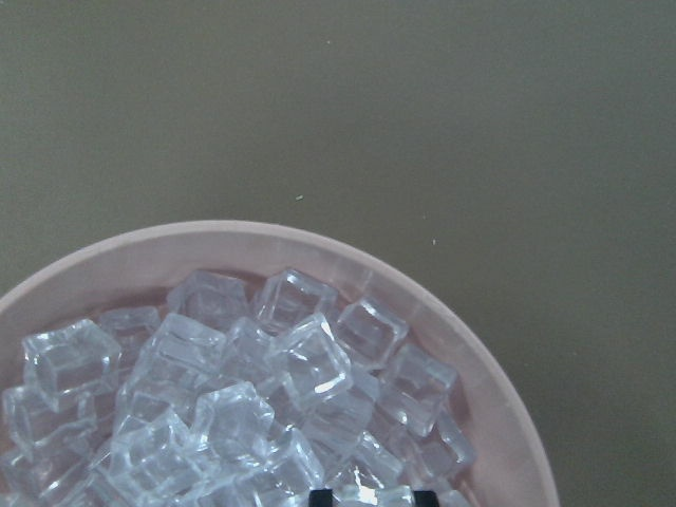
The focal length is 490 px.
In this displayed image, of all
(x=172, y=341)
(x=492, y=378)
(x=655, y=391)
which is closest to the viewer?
(x=492, y=378)

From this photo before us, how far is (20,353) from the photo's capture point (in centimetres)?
16.5

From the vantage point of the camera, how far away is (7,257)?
0.794 feet

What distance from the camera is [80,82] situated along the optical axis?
247 mm

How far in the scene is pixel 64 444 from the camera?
169mm

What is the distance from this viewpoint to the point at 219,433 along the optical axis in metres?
0.171

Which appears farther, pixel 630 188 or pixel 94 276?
pixel 630 188

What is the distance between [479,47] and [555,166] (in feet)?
0.232

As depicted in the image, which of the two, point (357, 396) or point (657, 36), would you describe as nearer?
point (357, 396)

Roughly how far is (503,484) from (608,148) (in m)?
0.169

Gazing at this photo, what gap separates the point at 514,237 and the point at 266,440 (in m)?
0.149

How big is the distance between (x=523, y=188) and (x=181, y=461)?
192 millimetres

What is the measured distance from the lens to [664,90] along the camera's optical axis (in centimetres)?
24.3

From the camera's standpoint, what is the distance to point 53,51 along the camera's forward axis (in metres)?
0.249

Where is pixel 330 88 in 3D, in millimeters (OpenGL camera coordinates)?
(-4, 84, -246)

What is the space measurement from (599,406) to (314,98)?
203 mm

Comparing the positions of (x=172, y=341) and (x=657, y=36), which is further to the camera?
(x=657, y=36)

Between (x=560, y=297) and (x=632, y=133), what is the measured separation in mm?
89

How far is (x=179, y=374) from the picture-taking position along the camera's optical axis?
0.173 metres

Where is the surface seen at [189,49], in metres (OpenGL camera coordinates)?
(-0.075, 0.105, -0.248)

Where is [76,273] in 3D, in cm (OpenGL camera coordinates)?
(-8.0, -0.5, -15.0)

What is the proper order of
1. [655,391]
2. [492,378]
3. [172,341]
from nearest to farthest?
[492,378]
[172,341]
[655,391]

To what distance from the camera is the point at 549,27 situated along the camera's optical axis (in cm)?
24.6
